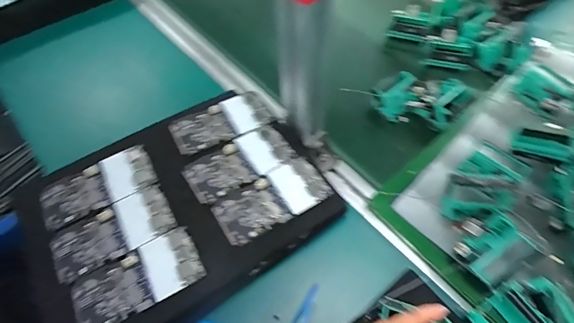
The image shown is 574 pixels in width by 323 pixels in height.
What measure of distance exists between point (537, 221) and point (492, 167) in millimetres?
79

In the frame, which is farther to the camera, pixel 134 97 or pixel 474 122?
pixel 134 97

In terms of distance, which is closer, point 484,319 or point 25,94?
point 484,319

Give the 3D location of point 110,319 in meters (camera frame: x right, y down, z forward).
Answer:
(-0.181, 0.162, 0.357)

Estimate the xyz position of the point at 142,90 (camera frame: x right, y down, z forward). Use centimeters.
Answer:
(-45.7, -22.4, 109.8)

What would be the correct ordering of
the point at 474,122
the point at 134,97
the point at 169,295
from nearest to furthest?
1. the point at 169,295
2. the point at 474,122
3. the point at 134,97

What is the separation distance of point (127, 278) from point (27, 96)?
0.603 m

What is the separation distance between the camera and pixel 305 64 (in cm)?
38.3

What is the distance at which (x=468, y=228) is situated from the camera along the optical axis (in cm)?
38.7

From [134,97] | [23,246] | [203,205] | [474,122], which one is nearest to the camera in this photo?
[203,205]

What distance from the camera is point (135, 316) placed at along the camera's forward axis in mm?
357

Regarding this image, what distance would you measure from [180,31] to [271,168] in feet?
2.045

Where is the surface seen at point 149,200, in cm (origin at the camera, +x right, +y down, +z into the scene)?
(-16.7, 4.7, 42.1)

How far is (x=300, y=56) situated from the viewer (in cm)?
37.2

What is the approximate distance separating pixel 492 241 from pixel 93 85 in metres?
0.946

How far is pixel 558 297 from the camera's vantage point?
0.334m

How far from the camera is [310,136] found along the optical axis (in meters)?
0.479

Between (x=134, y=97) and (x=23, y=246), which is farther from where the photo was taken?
(x=134, y=97)

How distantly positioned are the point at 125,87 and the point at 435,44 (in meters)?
0.850

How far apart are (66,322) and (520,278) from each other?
0.713 metres

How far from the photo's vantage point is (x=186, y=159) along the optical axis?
45.7 cm

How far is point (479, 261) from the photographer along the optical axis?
37.2cm

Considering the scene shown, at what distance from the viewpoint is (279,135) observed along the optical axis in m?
0.469
